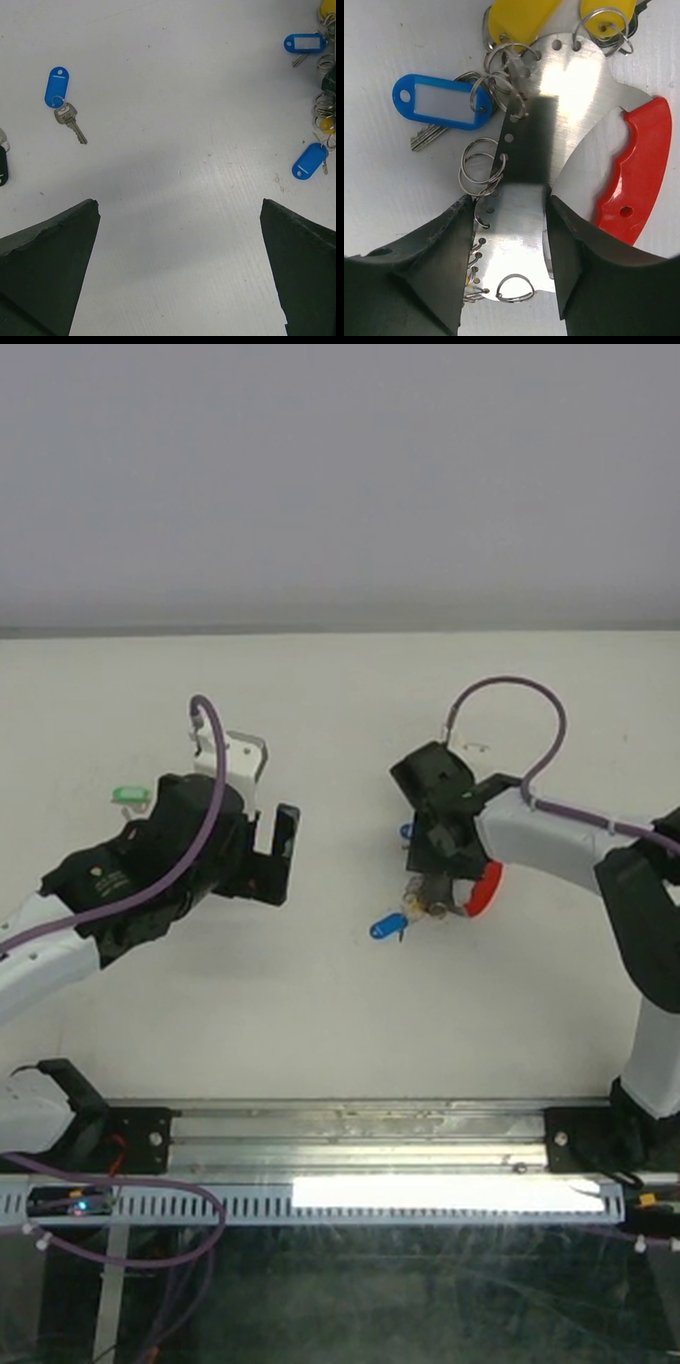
(1) From this vantage point, how far off is the blue cap @ (61, 98)?
Solution: About 317 mm
(2) Tell me the distance from the viewpoint to the point at (328, 193).
Solution: About 305 mm
(3) Depth reading at the point at (73, 190)?
Solution: About 314 mm
(4) Camera-to-point at (122, 152) range?
Solution: About 315 mm
